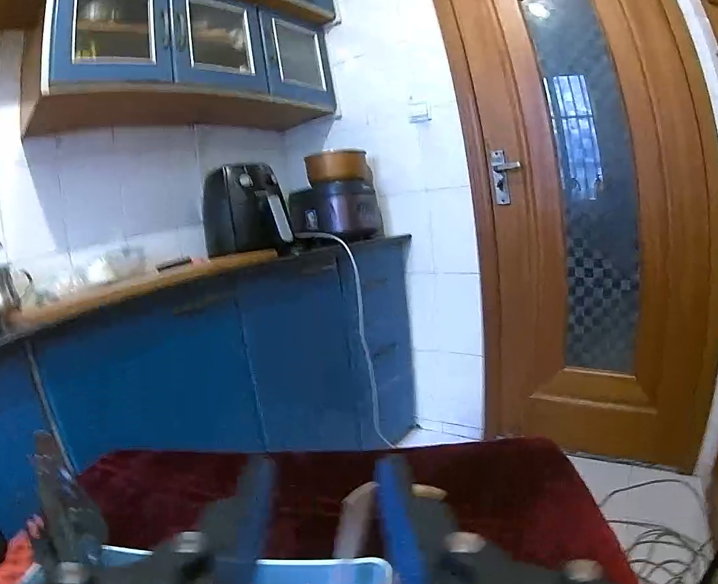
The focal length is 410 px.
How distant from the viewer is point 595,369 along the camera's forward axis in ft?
3.848

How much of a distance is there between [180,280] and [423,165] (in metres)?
0.965

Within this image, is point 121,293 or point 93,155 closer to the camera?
point 121,293

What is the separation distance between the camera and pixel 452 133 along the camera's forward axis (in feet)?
4.280

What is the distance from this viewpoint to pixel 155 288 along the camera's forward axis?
694 millimetres

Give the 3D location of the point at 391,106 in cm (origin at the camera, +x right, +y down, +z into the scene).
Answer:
(12.8, -69.1, 140.0)

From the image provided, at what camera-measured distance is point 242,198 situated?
3.691 feet

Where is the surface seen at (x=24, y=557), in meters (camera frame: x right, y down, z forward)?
(-0.329, 0.245, 0.231)

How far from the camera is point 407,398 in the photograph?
1534 millimetres

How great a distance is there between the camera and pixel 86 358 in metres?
0.588

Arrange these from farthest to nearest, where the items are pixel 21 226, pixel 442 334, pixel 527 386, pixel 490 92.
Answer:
pixel 442 334 → pixel 527 386 → pixel 490 92 → pixel 21 226

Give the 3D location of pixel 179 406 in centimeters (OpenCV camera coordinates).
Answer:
(-36.3, 22.5, 74.3)

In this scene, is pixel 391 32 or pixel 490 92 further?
pixel 391 32

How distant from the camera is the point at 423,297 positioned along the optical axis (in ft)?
4.917

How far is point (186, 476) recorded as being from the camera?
39.0cm

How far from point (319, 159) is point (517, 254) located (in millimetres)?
731

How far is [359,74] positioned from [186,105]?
679mm

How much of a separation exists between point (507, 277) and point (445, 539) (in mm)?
1319

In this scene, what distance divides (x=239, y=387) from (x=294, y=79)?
1082mm

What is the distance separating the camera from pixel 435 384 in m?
1.536

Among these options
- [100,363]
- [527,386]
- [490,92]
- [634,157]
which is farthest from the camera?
[527,386]

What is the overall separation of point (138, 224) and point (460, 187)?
1.058m

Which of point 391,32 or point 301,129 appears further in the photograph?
point 301,129
